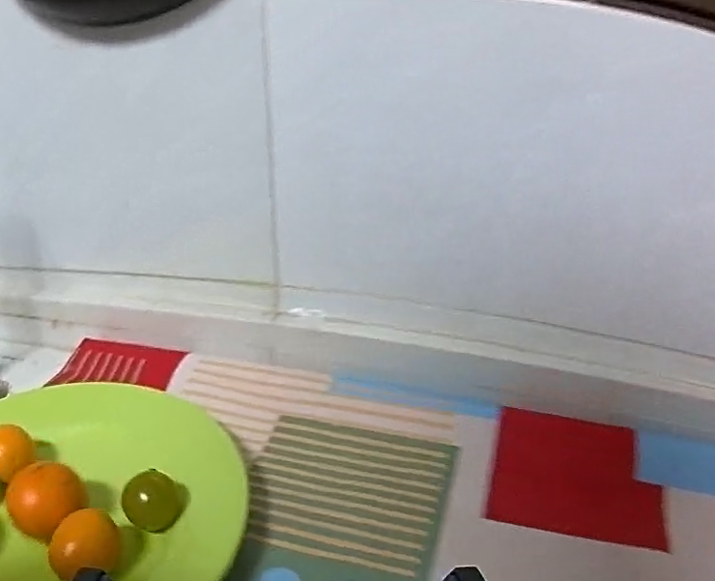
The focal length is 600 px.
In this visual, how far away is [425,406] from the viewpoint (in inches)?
13.52

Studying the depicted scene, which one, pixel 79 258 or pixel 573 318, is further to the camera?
pixel 79 258

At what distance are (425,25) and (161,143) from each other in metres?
0.176

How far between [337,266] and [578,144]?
0.522ft

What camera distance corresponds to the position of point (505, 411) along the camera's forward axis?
1.103 feet

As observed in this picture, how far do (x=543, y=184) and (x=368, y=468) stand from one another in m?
0.180

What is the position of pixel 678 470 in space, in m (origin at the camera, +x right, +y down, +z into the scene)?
(0.189, 0.092, 0.298)

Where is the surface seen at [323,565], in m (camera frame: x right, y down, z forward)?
(-0.014, 0.121, 0.245)

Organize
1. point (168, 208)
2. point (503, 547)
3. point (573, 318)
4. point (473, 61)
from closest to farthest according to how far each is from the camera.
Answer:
1. point (503, 547)
2. point (473, 61)
3. point (573, 318)
4. point (168, 208)

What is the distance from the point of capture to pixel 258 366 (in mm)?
375

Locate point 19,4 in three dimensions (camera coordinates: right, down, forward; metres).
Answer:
(-0.219, -0.213, 0.332)

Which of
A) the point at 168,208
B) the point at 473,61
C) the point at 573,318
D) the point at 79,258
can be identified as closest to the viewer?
the point at 473,61

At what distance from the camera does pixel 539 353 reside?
343 mm

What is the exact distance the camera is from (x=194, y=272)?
38.9cm

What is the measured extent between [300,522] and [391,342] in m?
0.127

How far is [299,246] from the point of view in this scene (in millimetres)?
363

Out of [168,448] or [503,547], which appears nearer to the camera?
[503,547]

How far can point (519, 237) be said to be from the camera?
32.6 centimetres

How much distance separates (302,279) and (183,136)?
0.385ft

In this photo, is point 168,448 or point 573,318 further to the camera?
point 573,318

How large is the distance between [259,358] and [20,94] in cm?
25.9

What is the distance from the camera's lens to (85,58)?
0.342m

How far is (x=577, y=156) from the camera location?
0.299 meters
